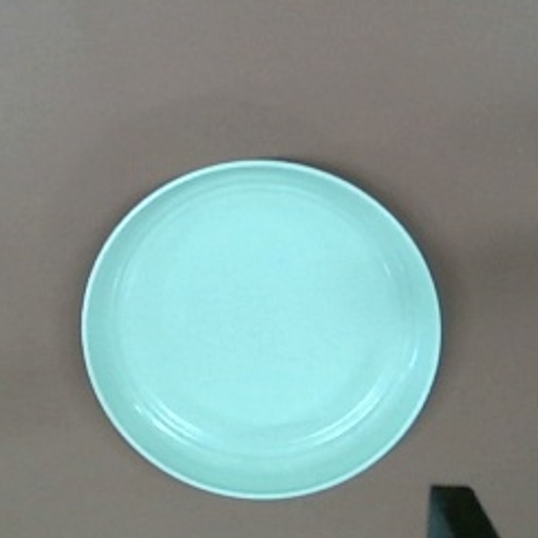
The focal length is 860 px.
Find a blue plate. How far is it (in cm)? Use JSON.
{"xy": [263, 320], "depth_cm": 49.0}
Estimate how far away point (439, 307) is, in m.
0.48
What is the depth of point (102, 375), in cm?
48.4
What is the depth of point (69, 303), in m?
0.50
